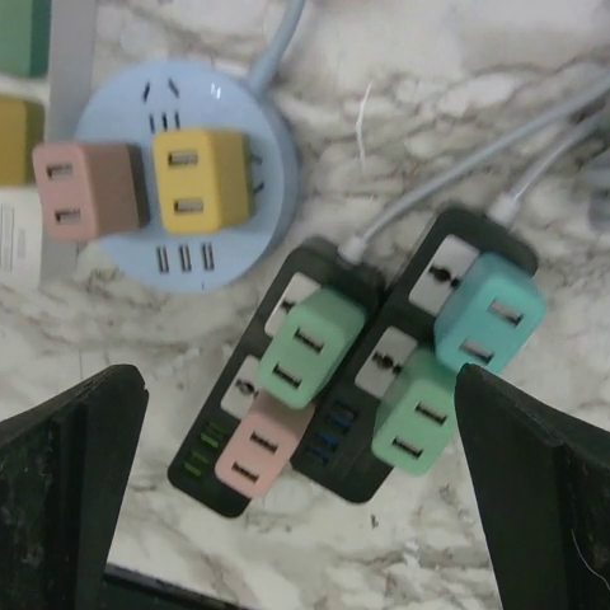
Turn this picture upside down. Is the round blue socket then on the right or left of the green plug at pixel <318, 333>?
A. left
B. right
Answer: B
Suppose a hand passes sideways just in front of the lens, blocking the green plug at pixel <318, 333> later than the round blue socket. From which side, right or left, did it enter?
A. right
B. left
Answer: B
